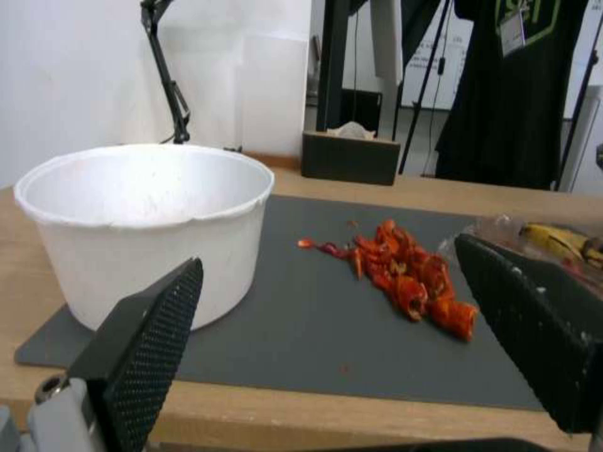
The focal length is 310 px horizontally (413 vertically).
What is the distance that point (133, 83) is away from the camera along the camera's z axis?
77.4 cm

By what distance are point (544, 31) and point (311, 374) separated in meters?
1.32

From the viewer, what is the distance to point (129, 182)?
0.38 m

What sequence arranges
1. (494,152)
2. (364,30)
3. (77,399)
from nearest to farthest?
(77,399)
(494,152)
(364,30)

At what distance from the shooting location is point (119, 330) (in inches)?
3.05

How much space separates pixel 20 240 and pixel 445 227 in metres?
0.65

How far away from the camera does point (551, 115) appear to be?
1.11 meters

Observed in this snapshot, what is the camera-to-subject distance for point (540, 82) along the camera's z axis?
3.562ft

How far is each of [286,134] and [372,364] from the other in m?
0.57

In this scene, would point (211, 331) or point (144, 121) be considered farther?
point (144, 121)

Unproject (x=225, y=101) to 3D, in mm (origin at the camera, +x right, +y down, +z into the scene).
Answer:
(-198, -249, 787)

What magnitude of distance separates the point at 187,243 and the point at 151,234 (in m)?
0.03

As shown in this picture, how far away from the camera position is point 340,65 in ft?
2.90

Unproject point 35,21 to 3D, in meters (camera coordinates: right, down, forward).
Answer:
(-0.647, -0.380, 0.732)

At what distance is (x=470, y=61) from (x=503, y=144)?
27.9 centimetres

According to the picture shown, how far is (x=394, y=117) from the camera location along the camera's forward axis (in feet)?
8.18

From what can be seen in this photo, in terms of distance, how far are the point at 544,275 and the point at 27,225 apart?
0.56m

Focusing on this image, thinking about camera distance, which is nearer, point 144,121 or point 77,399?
point 77,399

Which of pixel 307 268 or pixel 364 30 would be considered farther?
pixel 364 30

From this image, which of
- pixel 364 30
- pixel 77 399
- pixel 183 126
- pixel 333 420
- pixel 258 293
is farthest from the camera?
pixel 364 30

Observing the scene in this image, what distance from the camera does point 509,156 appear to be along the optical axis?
1168mm

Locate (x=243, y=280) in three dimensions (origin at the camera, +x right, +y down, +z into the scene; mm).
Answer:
(-58, 39, 305)

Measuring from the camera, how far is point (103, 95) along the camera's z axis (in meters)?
0.78
